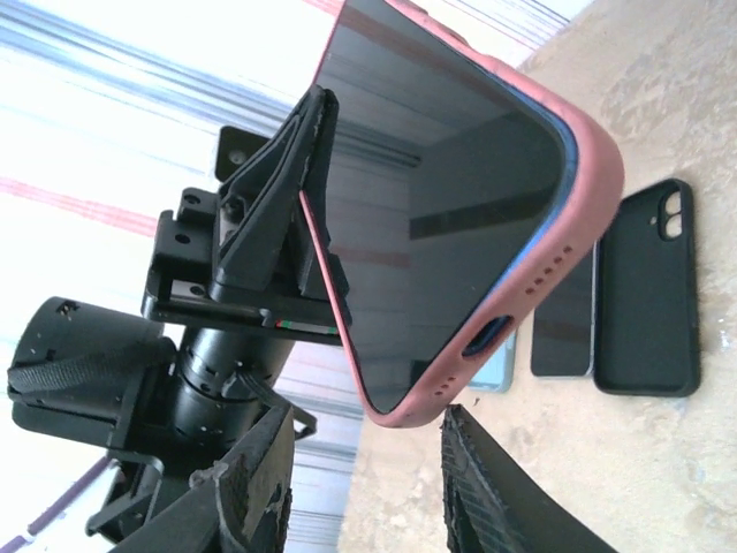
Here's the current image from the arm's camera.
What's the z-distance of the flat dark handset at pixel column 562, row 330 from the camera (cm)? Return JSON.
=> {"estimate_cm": 37.9}
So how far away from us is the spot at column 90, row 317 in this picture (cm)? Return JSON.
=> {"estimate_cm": 22.9}
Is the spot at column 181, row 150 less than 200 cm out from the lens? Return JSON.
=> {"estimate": true}
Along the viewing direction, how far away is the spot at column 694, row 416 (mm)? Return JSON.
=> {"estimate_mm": 268}
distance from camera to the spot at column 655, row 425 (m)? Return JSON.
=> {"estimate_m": 0.288}
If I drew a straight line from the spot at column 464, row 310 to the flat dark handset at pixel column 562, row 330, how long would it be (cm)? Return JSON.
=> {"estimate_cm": 33.3}
